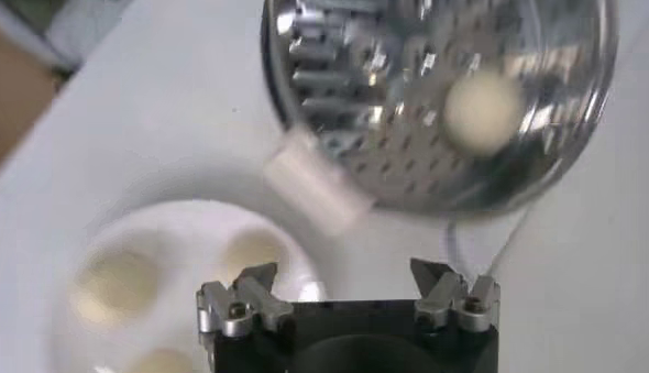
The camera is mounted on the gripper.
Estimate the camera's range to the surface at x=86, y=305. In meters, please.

~0.420 meters

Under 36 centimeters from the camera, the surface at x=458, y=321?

yes

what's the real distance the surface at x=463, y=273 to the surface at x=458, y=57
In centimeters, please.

~31.7 centimeters

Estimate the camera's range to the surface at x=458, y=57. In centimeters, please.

~35.2 centimeters

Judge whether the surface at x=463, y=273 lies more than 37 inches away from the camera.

no

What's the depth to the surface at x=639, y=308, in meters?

~0.577 meters

